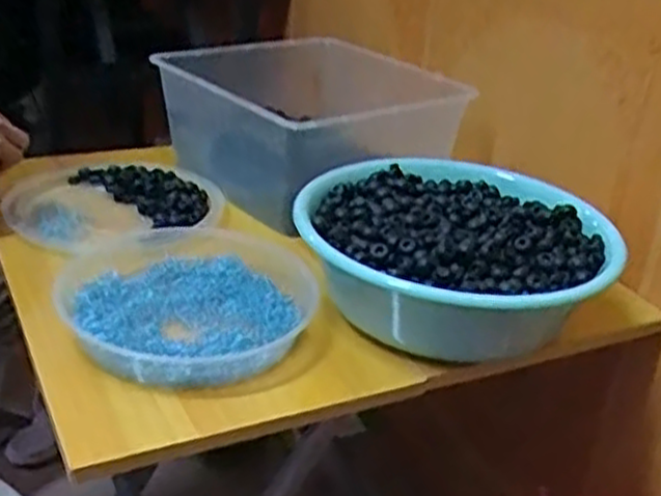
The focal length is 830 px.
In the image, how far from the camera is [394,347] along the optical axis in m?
0.719

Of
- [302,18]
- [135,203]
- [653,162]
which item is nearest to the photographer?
[653,162]

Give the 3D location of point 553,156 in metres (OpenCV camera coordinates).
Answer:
(0.228, -0.094, 0.849)

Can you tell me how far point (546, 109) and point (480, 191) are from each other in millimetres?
139

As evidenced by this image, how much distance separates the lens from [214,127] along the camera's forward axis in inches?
32.89

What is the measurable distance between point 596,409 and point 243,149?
1.591 feet

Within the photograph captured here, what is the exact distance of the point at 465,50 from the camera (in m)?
0.891

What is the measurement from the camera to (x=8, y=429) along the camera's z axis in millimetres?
1070

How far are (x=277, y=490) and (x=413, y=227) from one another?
13.90 inches

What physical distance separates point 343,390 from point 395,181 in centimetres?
21.8

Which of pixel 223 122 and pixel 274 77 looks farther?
pixel 274 77

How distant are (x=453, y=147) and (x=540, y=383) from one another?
0.276 metres

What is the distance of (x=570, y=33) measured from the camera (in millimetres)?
779

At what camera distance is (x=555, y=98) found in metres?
0.824

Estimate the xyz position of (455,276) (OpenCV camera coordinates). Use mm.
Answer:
(98, 22, 652)

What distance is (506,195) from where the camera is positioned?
773mm

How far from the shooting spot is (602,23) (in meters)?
0.739

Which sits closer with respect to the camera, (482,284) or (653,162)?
(482,284)

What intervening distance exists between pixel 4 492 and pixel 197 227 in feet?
1.017

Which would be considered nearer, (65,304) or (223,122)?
(65,304)

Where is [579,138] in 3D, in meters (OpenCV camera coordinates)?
(0.243, -0.107, 0.810)

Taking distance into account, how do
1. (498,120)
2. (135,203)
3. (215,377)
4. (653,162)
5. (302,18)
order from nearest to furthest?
(215,377)
(653,162)
(135,203)
(498,120)
(302,18)

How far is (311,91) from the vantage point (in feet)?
3.204
